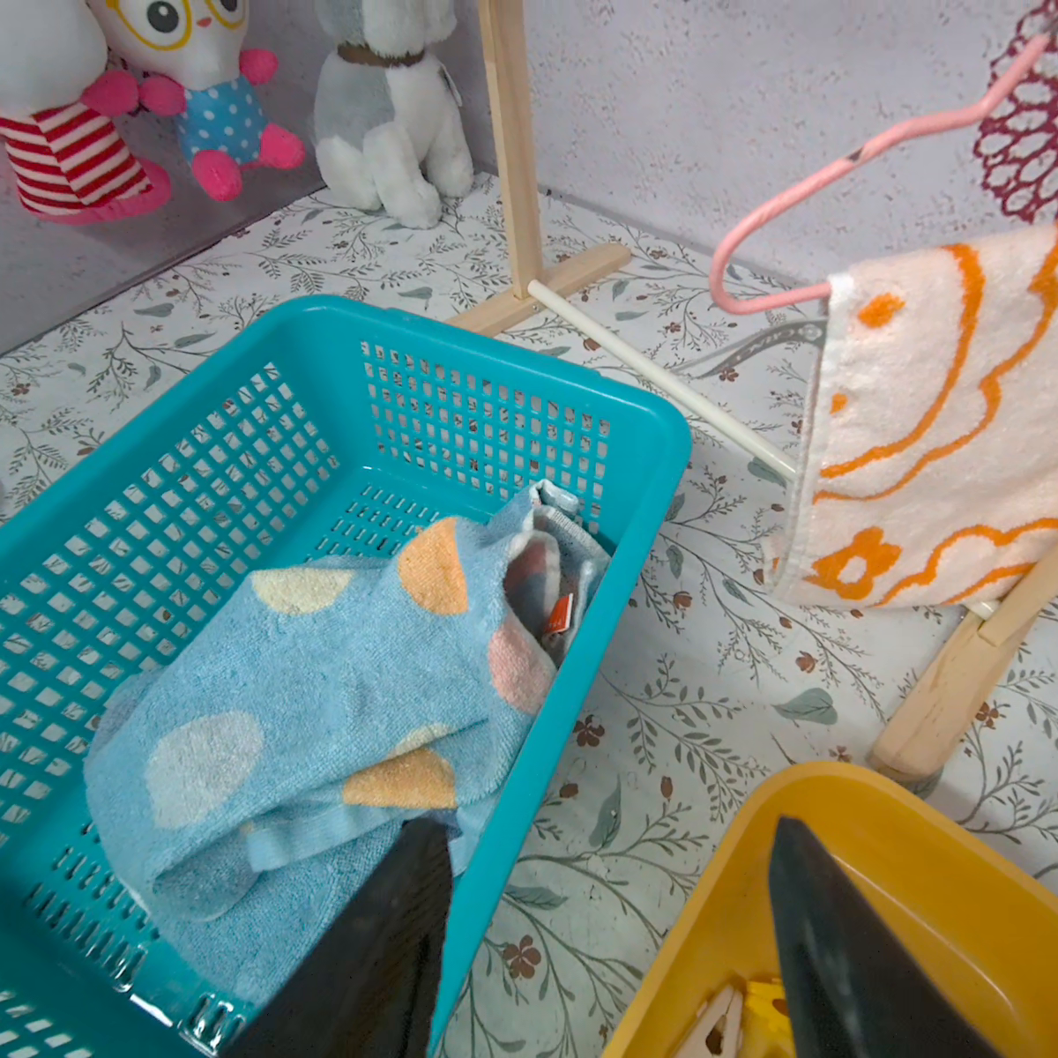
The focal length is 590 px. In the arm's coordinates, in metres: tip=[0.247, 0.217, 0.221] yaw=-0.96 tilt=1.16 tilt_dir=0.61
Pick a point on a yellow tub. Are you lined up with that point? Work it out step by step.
Yellow tub: pixel (1004, 925)
Spot straight below the gripper: (617, 978)
Error right in the image ≈ 0.155 m
Error up in the image ≈ 0.014 m
Image right, in the arm's axes = (cos(yaw), sin(yaw)) = (cos(-0.96), sin(-0.96)) = (0.574, -0.819)
Image up, in the arm's axes = (-sin(yaw), cos(yaw)) = (0.819, 0.574)
Move = error right * image right + error up * image up = 0.155 * (0.574, -0.819) + 0.014 * (0.819, 0.574) = (0.100, -0.119) m
Target = tip + move = (0.247, 0.217) + (0.100, -0.119) = (0.347, 0.098) m
Length of the move = sqrt(0.100^2 + (-0.119)^2) = 0.155 m
Lined up (within 0.02 m)? 0.155 >= 0.02, so no
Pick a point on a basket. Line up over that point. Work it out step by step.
Basket: pixel (478, 350)
Spot straight below the gripper: (617, 978)
Error right in the image ≈ -0.077 m
Error up in the image ≈ 0.260 m
Image right, in the arm's axes = (cos(yaw), sin(yaw)) = (cos(-0.96), sin(-0.96)) = (0.574, -0.819)
Image up, in the arm's axes = (-sin(yaw), cos(yaw)) = (0.819, 0.574)
Move = error right * image right + error up * image up = -0.077 * (0.574, -0.819) + 0.260 * (0.819, 0.574) = (0.169, 0.212) m
Target = tip + move = (0.247, 0.217) + (0.169, 0.212) = (0.416, 0.429) m
Length of the move = sqrt(0.169^2 + 0.212^2) = 0.271 m
Lined up before moving (within 0.02 m)? 0.271 >= 0.02, so no
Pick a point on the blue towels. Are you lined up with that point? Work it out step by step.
Blue towels: pixel (316, 696)
Spot straight below the gripper: (617, 978)
Error right in the image ≈ -0.127 m
Error up in the image ≈ 0.084 m
Image right, in the arm's axes = (cos(yaw), sin(yaw)) = (cos(-0.96), sin(-0.96)) = (0.574, -0.819)
Image up, in the arm's axes = (-sin(yaw), cos(yaw)) = (0.819, 0.574)
Move = error right * image right + error up * image up = -0.127 * (0.574, -0.819) + 0.084 * (0.819, 0.574) = (-0.004, 0.152) m
Target = tip + move = (0.247, 0.217) + (-0.004, 0.152) = (0.243, 0.369) m
Length of the move = sqrt((-0.004)^2 + 0.152^2) = 0.152 m
Lined up (within 0.02 m)? 0.152 >= 0.02, so no
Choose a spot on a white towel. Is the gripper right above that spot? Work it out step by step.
White towel: pixel (1004, 386)
Spot straight below the gripper: (617, 978)
Error right in the image ≈ 0.150 m
Error up in the image ≈ 0.158 m
Image right, in the arm's axes = (cos(yaw), sin(yaw)) = (cos(-0.96), sin(-0.96)) = (0.574, -0.819)
Image up, in the arm's axes = (-sin(yaw), cos(yaw)) = (0.819, 0.574)
Move = error right * image right + error up * image up = 0.150 * (0.574, -0.819) + 0.158 * (0.819, 0.574) = (0.216, -0.032) m
Target = tip + move = (0.247, 0.217) + (0.216, -0.032) = (0.463, 0.185) m
Length of the move = sqrt(0.216^2 + (-0.032)^2) = 0.218 m
Lined up (within 0.02 m)? 0.218 >= 0.02, so no
